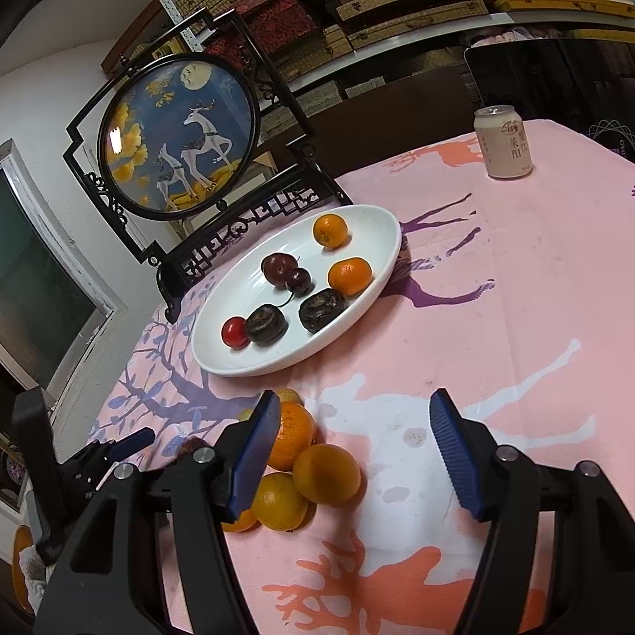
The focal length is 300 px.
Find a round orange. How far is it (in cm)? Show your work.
Location: (330, 230)
Opposite edges: (313, 231), (348, 231)
Size in pixels = 348 - 313 = 35 px
Physical size ≈ 4.0 cm
Depth = focal length * physical size / size in pixels = 300 * 4.0 / 35 = 34.3 cm
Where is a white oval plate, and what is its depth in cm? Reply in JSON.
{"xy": [243, 289], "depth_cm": 37.8}
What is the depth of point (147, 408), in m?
0.322
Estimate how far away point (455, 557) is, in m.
0.105
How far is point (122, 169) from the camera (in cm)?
35.5
